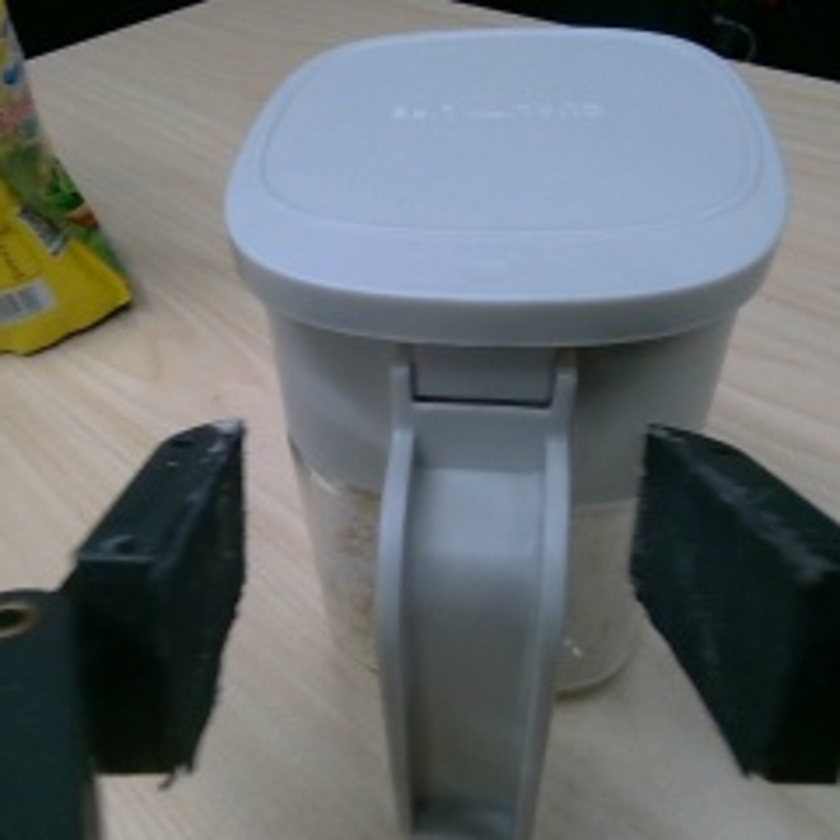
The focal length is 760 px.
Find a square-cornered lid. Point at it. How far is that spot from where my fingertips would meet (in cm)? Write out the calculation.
Where the fingertips would meet: at (426, 464), depth ≈ 11.2 cm
Square-cornered lid: at (509, 183), depth ≈ 11.0 cm
Forward = object depth − fingertip depth = 11.0 − 11.2 = -0.2 cm
Right of the fingertips ≈ 1.2 cm
Down from the fingertips ≈ -4.1 cm
Straight-line distance = √(forward² + right² + down²) = √((-0.2)² + 1.2² + (-4.1)²) = 4.3 cm
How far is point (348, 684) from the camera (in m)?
0.17
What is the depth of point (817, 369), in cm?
23.5
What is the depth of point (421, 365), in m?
0.10
